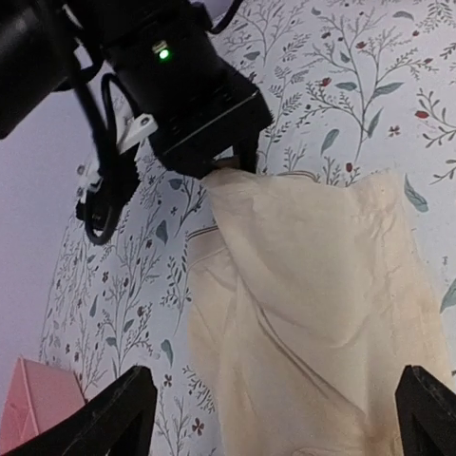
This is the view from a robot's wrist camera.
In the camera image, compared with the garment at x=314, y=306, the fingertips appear lower.
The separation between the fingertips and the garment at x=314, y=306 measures 4.3 in.
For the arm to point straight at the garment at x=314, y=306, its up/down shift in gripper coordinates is 1.8 in down.
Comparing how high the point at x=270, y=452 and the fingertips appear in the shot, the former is lower.
